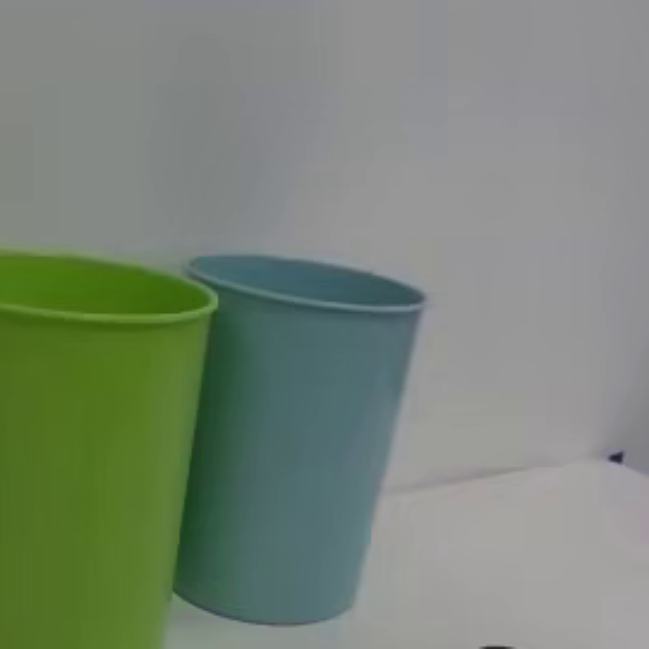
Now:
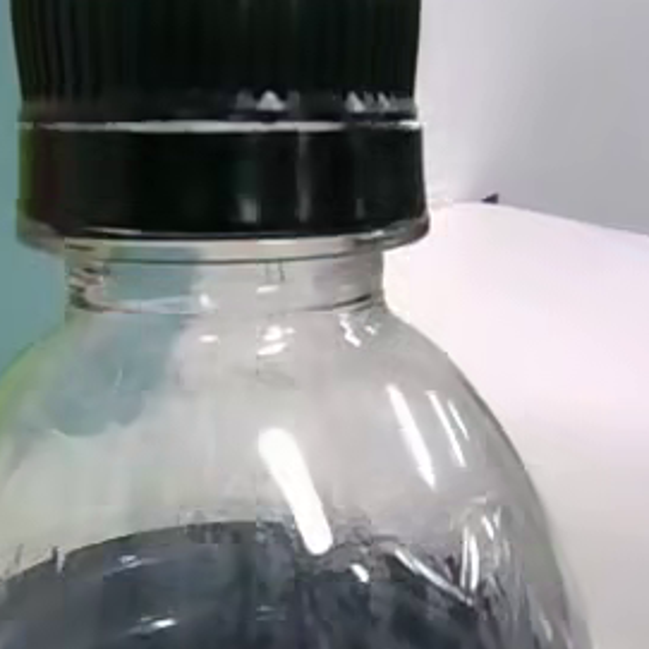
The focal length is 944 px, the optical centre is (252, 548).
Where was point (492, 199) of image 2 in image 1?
[616, 458]
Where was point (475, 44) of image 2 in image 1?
[616, 352]
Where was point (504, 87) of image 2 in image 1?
[636, 381]
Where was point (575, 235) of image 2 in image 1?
out of view
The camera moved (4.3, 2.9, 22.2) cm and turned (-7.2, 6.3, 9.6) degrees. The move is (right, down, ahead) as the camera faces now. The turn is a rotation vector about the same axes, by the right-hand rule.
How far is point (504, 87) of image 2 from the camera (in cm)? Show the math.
Same point in image 1: (636, 381)
Lens distortion: small
With the camera's turn undone = (636, 381) rotated by (7.2, -6.3, -9.6) degrees = (488, 210)
Disparity in y = 210 - 87 = 123 px
Pixels from centre = 210 - 548 = -338 px
Depth = (focal length × move down - pixels from centre × move ahead) / disparity = (944 × 2.9 - (-338) × 22.2) / 123 = (2737.6 - (-7503.6)) / 123 = 10241.2 / 123 = 83.3 cm
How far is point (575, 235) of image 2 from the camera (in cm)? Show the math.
Same point in image 1: out of view, so can't triangulate
Depth by eye ≈ 77.3 cm
